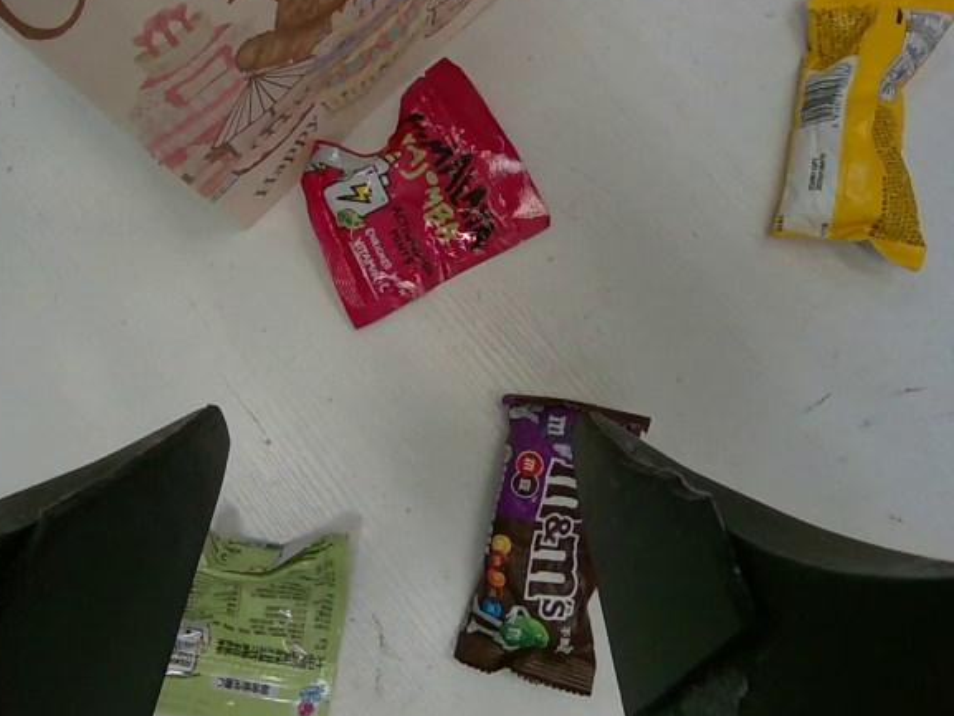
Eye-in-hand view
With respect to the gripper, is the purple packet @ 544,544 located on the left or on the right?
Right
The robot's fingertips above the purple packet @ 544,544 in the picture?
Yes
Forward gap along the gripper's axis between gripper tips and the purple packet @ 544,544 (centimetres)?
3 centimetres
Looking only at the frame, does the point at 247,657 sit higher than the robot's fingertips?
No
